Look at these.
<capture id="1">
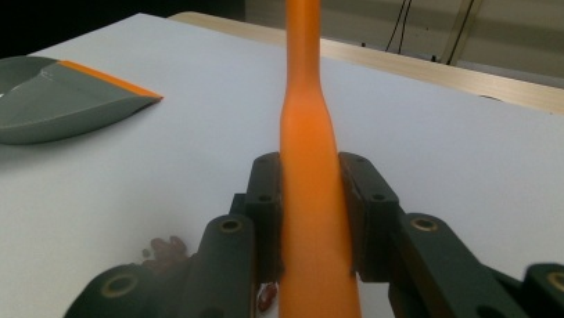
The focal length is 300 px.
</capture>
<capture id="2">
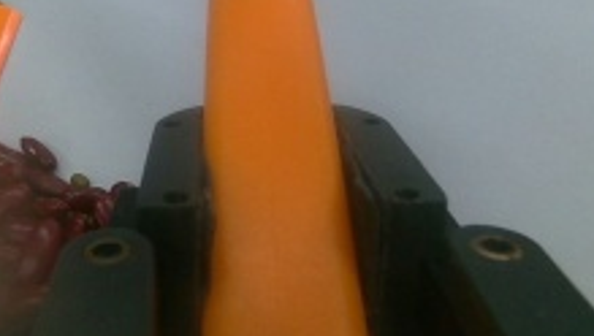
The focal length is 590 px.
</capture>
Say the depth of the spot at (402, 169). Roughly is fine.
It's 9 cm away.

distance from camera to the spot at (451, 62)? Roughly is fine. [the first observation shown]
About 127 cm from the camera.

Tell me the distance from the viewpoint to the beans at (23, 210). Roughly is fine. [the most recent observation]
The camera is 14 cm from the beans at (23, 210).

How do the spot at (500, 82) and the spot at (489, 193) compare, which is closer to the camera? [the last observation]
the spot at (489, 193)

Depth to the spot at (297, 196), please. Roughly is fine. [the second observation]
About 9 cm.

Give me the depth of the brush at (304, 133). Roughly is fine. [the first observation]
Estimated at 9 cm.

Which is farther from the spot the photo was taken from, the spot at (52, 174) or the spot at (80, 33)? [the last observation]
I'd go with the spot at (80, 33).

